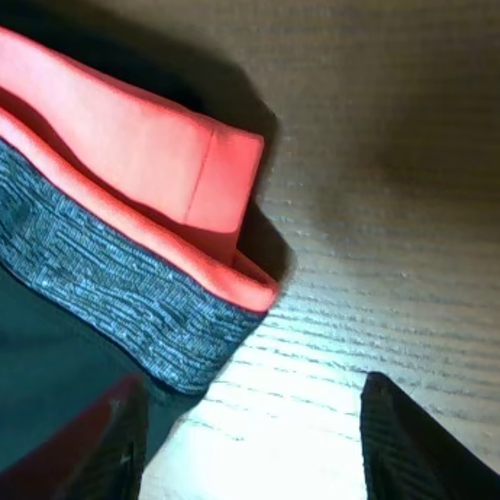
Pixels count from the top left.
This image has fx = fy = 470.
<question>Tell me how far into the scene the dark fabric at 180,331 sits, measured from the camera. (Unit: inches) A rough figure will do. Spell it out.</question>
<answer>Six inches</answer>
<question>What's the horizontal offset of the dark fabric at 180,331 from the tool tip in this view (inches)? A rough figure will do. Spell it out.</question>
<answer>One inch to the left</answer>
